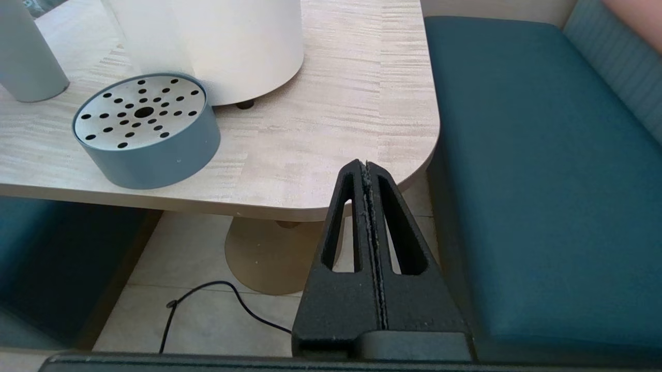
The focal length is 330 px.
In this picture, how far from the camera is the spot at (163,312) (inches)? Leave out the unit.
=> 36.2
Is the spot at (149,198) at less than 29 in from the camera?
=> Yes
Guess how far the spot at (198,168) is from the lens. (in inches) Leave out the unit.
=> 12.5
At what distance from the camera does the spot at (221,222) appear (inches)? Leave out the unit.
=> 44.1
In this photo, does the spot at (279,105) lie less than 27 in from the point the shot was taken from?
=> Yes
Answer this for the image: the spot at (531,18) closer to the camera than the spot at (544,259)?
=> No
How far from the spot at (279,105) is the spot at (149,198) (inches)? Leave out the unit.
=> 6.8
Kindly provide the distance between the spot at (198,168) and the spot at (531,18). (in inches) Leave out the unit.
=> 56.6
